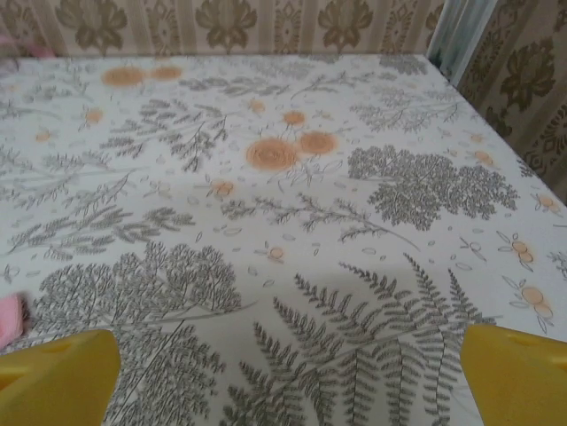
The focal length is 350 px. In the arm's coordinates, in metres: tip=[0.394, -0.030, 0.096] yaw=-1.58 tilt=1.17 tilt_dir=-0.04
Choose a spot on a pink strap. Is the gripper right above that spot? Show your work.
Pink strap: pixel (38, 51)
Where the gripper would land: (274, 414)
Gap right in the image ≈ -0.263 m
Gap up in the image ≈ 0.349 m
Image right, in the arm's axes = (cos(yaw), sin(yaw)) = (cos(-1.58), sin(-1.58)) = (-0.009, -1.000)
Image up, in the arm's axes = (-sin(yaw), cos(yaw)) = (1.000, -0.009)
Move = gap right · image right + gap up · image up = -0.263 · (-0.009, -1.000) + 0.349 · (1.000, -0.009) = (0.351, 0.260) m
New position = tip + move = (0.394, -0.030) + (0.351, 0.260) = (0.745, 0.230) m
Distance to move = √(0.351² + 0.260²) = 0.437 m
Lined up (within 0.02 m)? 0.437 ≥ 0.02, so no
